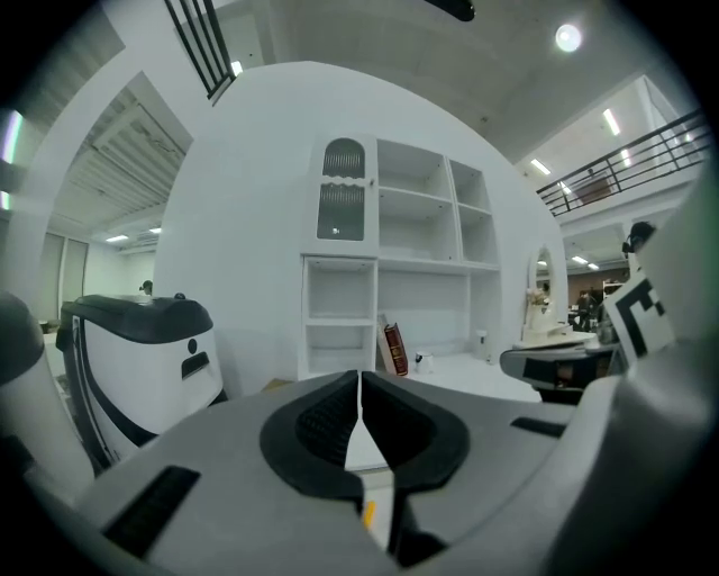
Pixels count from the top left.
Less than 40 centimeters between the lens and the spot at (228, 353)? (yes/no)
no

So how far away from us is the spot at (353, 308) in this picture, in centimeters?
about 88.7 centimeters

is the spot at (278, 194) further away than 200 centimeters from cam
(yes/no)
no

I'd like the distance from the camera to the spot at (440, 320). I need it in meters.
about 0.962 meters

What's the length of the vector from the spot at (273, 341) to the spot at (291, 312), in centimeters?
about 19.2 centimeters

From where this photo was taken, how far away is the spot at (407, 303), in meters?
about 0.940 meters

